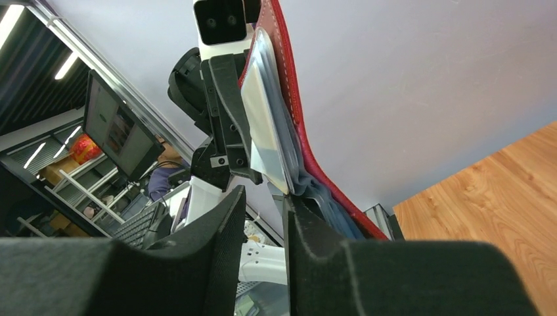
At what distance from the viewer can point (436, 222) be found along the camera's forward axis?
0.59 meters

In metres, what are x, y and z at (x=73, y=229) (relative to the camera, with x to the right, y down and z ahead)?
(-2.836, 1.023, 3.927)

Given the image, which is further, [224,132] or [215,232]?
[224,132]

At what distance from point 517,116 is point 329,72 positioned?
42.1 centimetres

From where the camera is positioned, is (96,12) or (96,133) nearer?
(96,12)

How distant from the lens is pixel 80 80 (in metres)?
3.89

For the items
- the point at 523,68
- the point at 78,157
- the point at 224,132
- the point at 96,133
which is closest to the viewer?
the point at 224,132

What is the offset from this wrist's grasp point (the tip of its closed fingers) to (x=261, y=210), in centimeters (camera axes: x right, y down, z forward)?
(-3.4, 13.3, 65.5)

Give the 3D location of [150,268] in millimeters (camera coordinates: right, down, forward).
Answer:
(-20, 18, 44)

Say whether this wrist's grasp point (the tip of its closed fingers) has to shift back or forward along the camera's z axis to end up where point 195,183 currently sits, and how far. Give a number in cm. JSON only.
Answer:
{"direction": "forward", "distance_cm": 24.5}

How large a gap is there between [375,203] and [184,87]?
23.88 inches

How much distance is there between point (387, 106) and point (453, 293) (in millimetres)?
669

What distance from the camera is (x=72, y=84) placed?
3.85m

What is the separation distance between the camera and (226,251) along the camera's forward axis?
0.307 ft

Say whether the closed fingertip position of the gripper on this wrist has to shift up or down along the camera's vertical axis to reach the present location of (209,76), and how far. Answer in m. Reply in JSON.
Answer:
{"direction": "up", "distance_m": 0.089}

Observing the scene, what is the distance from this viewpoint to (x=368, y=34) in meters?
0.58

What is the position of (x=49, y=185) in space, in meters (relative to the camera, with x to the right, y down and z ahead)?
(-3.036, 0.396, 3.751)

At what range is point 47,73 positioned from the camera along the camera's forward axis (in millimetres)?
3324

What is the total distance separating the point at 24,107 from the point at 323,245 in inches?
186.35

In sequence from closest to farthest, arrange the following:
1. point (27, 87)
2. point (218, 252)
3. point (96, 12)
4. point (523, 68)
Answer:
1. point (218, 252)
2. point (523, 68)
3. point (96, 12)
4. point (27, 87)

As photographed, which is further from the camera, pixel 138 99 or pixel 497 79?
pixel 138 99

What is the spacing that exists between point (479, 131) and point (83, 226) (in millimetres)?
4595

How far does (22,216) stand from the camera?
12.407 feet

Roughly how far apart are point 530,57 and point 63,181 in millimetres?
4552

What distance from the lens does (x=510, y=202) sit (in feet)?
1.67

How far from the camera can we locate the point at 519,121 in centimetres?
61.5

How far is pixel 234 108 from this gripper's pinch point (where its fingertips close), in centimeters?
9.1
